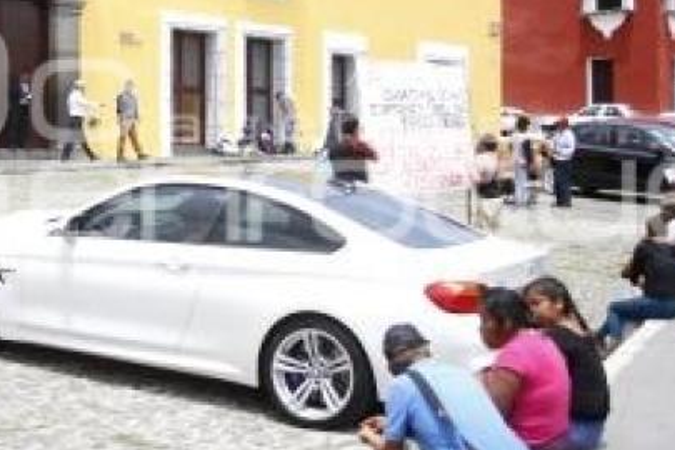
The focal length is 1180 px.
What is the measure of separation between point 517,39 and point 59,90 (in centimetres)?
2292

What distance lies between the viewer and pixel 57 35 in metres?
22.8

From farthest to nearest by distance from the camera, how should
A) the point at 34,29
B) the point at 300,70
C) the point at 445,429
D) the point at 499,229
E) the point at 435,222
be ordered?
the point at 300,70
the point at 34,29
the point at 499,229
the point at 435,222
the point at 445,429

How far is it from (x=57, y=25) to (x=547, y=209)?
1004cm

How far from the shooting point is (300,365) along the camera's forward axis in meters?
7.23

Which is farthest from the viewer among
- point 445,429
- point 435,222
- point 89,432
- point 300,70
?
point 300,70

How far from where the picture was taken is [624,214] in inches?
810

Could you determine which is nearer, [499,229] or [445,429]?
[445,429]

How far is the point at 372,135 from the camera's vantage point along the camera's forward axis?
597 inches

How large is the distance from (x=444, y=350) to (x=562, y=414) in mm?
1082

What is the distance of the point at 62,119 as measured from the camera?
2325 centimetres

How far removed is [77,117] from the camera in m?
22.9

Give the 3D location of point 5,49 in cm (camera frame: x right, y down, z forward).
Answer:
(-644, -341, 2232)

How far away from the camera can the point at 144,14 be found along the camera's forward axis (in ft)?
80.6

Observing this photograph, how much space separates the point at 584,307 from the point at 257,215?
16.4ft

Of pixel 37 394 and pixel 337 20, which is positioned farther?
pixel 337 20

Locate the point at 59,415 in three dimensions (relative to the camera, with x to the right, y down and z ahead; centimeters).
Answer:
(-167, 115, 704)

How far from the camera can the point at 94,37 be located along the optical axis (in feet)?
77.3

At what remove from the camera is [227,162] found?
2464 cm

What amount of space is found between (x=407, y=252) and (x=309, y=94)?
70.9ft

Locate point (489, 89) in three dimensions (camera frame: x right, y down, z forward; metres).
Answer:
(4.41, -4.00, 35.07)

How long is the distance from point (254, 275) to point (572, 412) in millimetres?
2084

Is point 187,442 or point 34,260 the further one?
point 34,260
